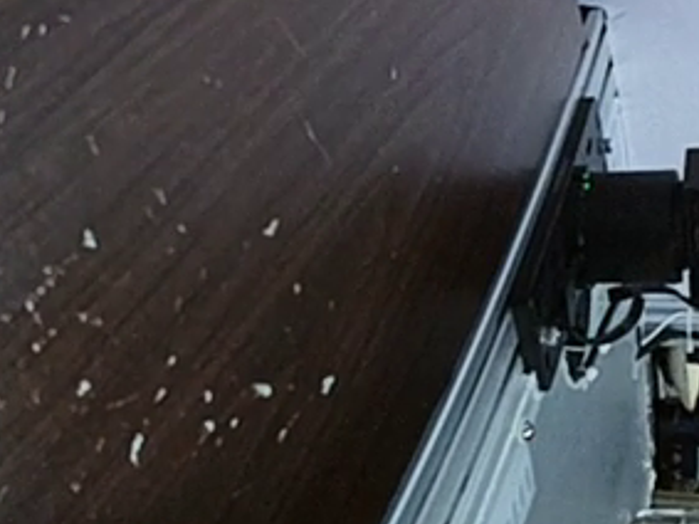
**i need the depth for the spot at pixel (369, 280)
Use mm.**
approximately 260 millimetres

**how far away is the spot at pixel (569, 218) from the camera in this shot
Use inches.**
approximately 17.1 inches

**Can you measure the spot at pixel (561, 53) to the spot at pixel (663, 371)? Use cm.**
approximately 51.9 centimetres

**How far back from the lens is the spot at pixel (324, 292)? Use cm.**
approximately 23.6 centimetres

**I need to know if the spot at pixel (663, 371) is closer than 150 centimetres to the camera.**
yes

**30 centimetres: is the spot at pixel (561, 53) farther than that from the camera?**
yes

